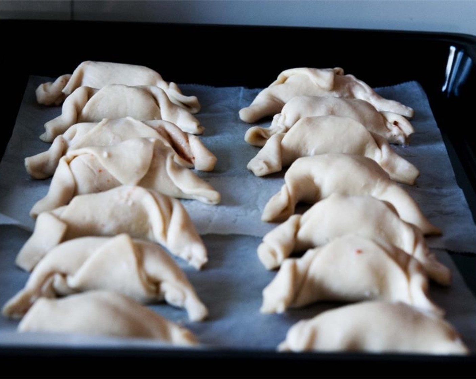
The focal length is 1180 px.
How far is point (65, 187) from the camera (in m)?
0.859
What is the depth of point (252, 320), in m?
0.751
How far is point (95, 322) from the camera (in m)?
0.699
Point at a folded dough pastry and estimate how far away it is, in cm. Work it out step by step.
Position in the image: (108, 274)
Opposite edges: (32, 272), (185, 277)
Size in pixels = sqrt((185 - 32)**2 + (277 - 272)**2) = 153 px
Real size ~ 9.8 cm
Depth = focal length * real size / size in pixels = 1180 * 9.8 / 153 = 75.6 cm
